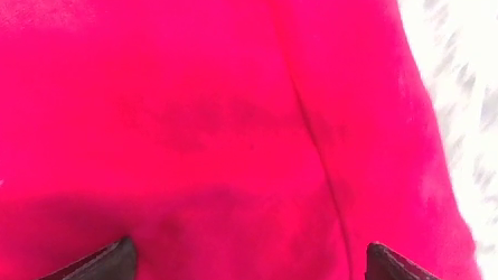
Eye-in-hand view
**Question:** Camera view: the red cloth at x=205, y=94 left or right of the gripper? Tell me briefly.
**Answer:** Left, judging by the image.

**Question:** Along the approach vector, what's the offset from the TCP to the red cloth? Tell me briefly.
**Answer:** 4.5 cm ahead.

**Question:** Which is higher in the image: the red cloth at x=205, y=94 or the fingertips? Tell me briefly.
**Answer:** The red cloth at x=205, y=94 is higher in the image.

